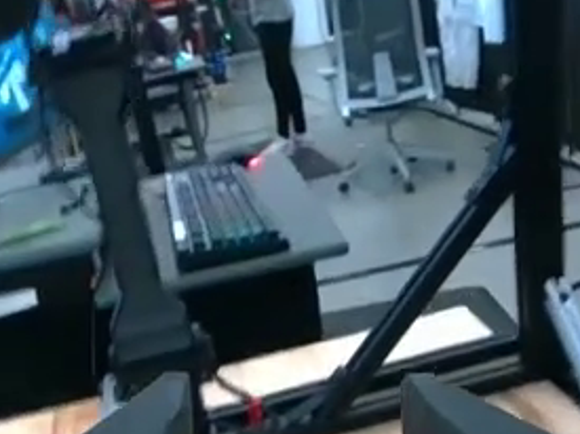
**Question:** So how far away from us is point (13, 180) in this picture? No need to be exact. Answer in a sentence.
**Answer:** In this image, the depth of point (13, 180) is roughly 1.26 metres.

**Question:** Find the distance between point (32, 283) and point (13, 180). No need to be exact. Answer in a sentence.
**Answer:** distance from point (32, 283) to point (13, 180) is roughly 0.45 metres

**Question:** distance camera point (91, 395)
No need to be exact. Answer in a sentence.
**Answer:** The depth at point (91, 395) is 0.96 metres.

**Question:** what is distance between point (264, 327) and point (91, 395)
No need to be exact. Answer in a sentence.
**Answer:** Measured point to point, point (264, 327) and point (91, 395) are 0.27 metres apart.

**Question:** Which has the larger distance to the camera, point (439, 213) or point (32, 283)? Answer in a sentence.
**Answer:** Out of point (439, 213) and point (32, 283), the one further from the camera is point (439, 213).

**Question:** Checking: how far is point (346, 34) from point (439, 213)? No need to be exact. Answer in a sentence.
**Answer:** From point (346, 34) to point (439, 213) it is 1.09 metres.

